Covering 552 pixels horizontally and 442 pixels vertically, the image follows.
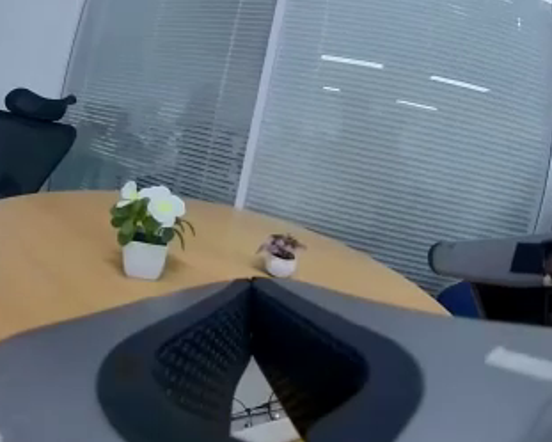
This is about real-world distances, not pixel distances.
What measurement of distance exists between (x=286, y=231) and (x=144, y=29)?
1.045 metres

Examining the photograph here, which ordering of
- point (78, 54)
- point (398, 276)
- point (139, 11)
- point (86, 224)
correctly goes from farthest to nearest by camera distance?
point (78, 54) > point (139, 11) > point (398, 276) > point (86, 224)

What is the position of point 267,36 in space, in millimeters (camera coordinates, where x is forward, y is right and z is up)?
(818, -22, 666)

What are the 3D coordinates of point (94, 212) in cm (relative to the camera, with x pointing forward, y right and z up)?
(57.8, -43.9, 0.3)

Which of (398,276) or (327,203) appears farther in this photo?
(327,203)

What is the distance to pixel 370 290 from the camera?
578 mm

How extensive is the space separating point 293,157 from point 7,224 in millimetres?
826

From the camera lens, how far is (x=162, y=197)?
14.86 inches

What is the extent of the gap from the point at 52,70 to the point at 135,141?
0.663 m

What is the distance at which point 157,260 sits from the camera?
1.312ft

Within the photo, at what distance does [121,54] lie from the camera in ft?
3.034

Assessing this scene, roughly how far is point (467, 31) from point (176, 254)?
3.788ft

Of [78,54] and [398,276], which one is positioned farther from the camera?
[78,54]

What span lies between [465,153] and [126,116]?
134.7 centimetres

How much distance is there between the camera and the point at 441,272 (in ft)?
0.579

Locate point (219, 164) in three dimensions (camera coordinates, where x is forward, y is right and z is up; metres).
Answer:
(0.971, -0.213, 0.209)

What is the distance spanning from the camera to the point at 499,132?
771 millimetres

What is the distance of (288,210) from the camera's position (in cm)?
96.8

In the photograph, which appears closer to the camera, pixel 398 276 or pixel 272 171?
pixel 398 276

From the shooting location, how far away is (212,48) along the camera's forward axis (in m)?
0.863

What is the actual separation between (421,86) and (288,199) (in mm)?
613

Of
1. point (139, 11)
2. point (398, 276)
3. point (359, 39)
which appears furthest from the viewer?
point (139, 11)

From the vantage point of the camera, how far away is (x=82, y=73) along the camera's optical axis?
98.2 cm
